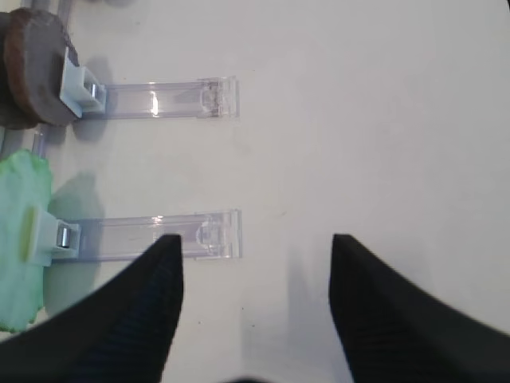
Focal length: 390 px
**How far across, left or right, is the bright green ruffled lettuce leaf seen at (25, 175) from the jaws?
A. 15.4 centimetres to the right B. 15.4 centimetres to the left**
B.

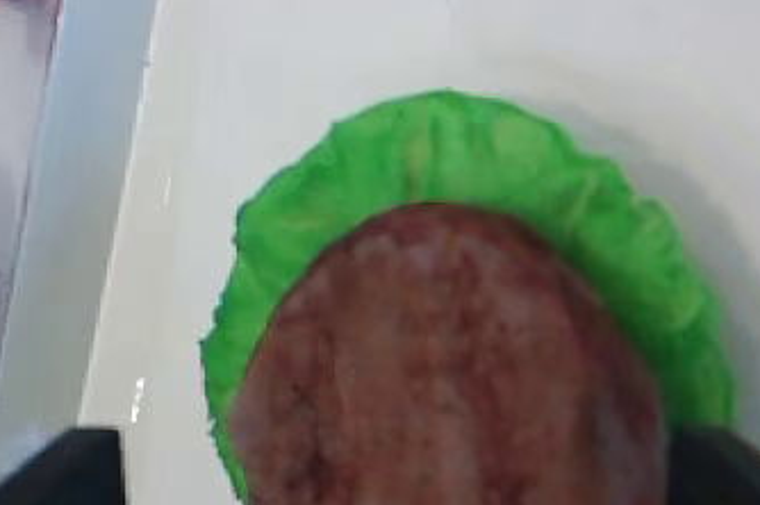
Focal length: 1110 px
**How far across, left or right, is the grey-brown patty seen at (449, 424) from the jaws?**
1.0 centimetres to the right.

